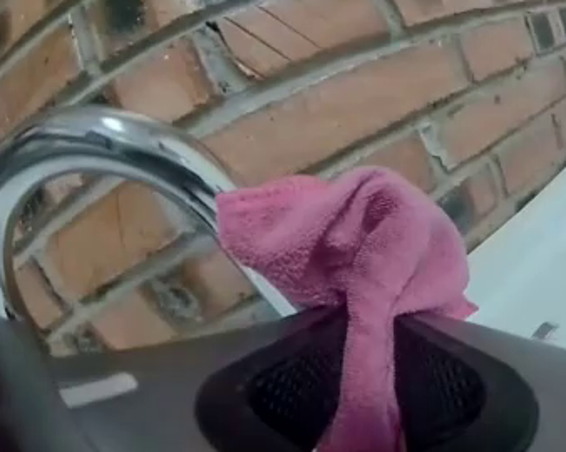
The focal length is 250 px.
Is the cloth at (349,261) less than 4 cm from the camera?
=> nope
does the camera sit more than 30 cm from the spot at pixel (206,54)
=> nope
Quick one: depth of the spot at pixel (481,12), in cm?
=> 12.8
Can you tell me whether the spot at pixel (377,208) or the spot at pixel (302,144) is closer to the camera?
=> spot at pixel (377,208)
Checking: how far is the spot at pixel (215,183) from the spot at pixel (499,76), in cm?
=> 25.2
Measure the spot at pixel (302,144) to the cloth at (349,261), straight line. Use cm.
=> 9.3
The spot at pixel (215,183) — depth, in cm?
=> 9.0
